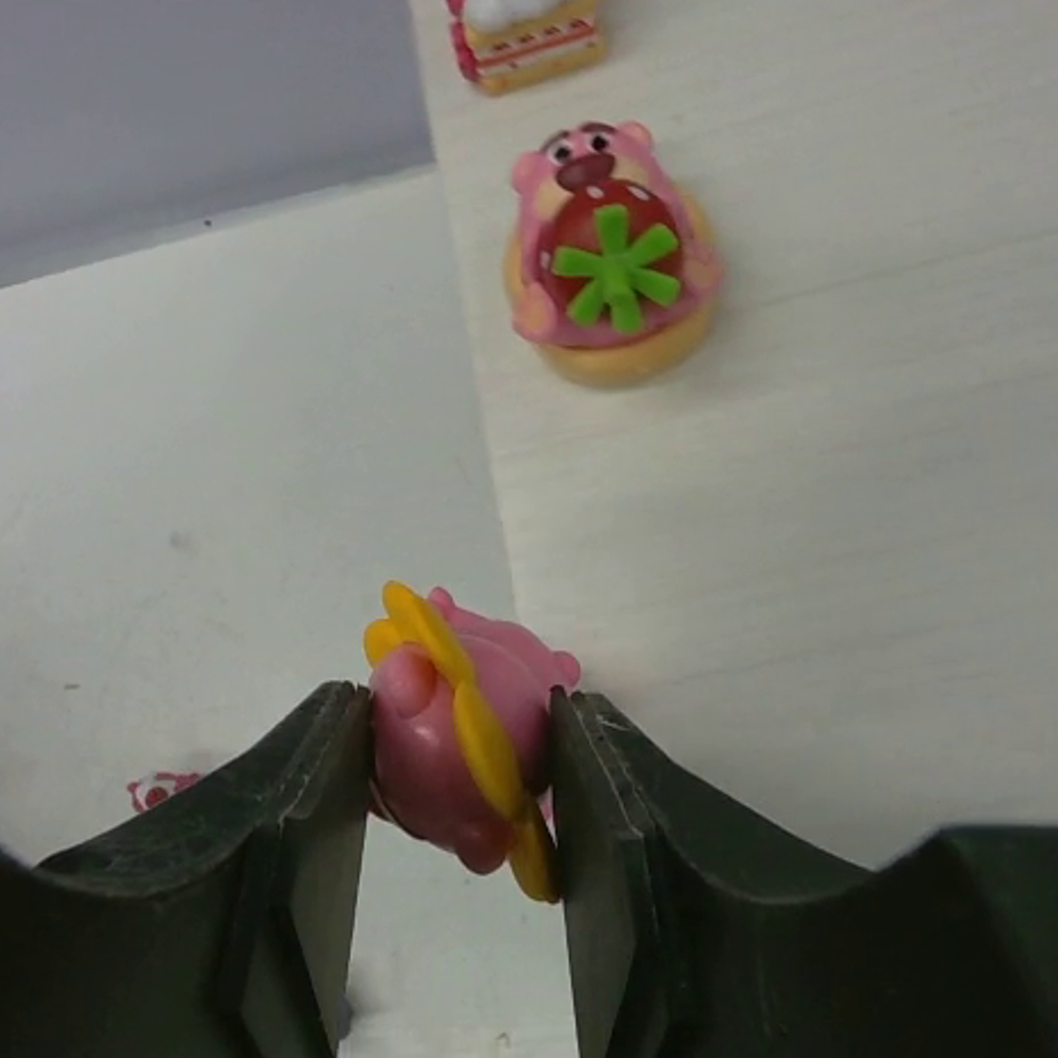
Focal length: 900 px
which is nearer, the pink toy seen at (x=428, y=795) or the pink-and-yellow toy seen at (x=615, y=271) That would be the pink toy.
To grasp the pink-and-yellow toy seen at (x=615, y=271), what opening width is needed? About 5.0 cm, judging by the image.
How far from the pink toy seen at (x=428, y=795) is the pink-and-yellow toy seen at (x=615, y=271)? Best guess: 11.0 cm.
